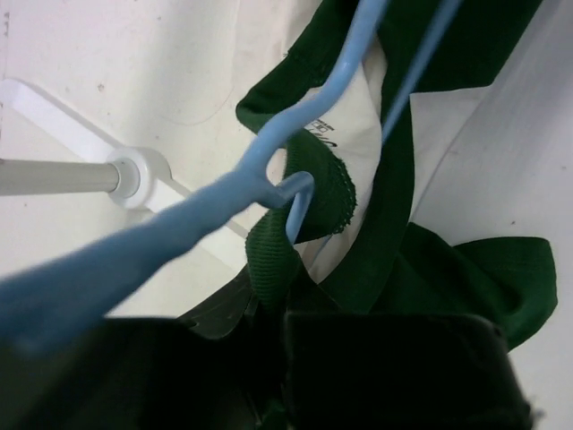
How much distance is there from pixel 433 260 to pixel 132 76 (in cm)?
31.0

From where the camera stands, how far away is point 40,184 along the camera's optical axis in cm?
23.4

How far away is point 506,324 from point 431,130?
136 millimetres

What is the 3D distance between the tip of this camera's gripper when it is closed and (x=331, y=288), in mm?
41

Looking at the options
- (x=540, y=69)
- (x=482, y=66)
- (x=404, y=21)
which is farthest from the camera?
(x=540, y=69)

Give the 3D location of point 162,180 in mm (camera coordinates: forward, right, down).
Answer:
(312, -113, -35)

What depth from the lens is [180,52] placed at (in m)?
0.307

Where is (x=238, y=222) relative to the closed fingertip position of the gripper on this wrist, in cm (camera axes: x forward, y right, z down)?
(16.0, -3.8, -1.4)

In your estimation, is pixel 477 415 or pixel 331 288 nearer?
pixel 477 415

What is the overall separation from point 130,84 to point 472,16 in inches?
11.43

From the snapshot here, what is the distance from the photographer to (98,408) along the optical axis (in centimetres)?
3.0

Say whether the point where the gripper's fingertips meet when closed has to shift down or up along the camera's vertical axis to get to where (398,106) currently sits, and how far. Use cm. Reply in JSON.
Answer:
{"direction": "up", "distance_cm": 7.9}

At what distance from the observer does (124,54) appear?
32.8cm

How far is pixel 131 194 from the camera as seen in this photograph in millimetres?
307

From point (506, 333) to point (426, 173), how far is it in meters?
0.116

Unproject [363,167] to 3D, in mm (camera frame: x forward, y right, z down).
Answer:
(163, 35, -25)

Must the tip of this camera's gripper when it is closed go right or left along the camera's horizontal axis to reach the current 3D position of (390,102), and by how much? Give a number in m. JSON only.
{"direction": "right", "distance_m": 0.061}

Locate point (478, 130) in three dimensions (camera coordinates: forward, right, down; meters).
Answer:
(0.234, 0.128, -0.060)

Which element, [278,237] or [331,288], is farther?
[331,288]

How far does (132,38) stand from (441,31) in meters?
0.276

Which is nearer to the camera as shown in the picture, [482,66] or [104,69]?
[482,66]

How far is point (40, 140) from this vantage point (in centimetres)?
38.2

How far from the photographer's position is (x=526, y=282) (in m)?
0.217

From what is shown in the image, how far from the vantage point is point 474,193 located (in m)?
0.241

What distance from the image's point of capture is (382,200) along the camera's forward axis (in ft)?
0.688

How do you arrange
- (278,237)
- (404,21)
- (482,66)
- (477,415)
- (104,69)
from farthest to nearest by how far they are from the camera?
(104,69), (482,66), (404,21), (278,237), (477,415)

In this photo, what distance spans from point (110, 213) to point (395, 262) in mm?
290
